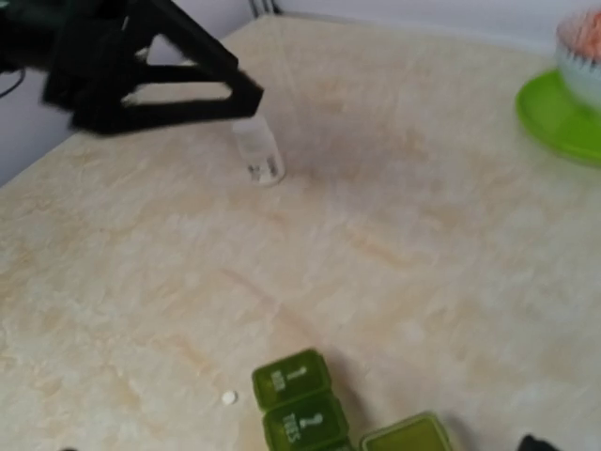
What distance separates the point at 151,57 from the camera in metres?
0.716

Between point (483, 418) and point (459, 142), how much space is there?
24.4cm

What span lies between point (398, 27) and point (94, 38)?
1.671 ft

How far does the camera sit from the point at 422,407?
24.6 centimetres

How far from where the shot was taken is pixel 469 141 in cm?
39.6

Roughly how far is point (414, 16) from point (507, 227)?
413 mm

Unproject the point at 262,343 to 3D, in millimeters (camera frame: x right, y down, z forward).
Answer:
(-22, 76, 305)

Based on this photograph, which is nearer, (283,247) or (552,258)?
(552,258)

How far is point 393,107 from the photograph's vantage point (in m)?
0.464

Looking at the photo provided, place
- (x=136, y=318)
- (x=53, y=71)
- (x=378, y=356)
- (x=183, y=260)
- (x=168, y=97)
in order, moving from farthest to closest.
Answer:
(x=168, y=97) → (x=183, y=260) → (x=136, y=318) → (x=378, y=356) → (x=53, y=71)

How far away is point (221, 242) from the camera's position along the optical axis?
386mm

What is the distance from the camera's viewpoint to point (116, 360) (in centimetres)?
32.7

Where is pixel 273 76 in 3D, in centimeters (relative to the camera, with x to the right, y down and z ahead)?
(-2.8, -18.8, 58.8)

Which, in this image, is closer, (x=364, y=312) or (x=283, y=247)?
(x=364, y=312)

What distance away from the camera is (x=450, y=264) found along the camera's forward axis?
12.20 inches

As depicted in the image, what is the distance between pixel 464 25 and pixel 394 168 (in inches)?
11.76

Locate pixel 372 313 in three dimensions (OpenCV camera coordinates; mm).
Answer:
(49, 55, 299)

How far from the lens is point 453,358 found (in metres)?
0.261

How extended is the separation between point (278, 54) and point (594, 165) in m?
0.440

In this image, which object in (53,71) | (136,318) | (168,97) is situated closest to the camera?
(53,71)

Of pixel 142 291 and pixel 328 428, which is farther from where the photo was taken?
pixel 142 291

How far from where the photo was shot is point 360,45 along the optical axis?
23.33 inches

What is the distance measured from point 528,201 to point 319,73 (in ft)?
1.037
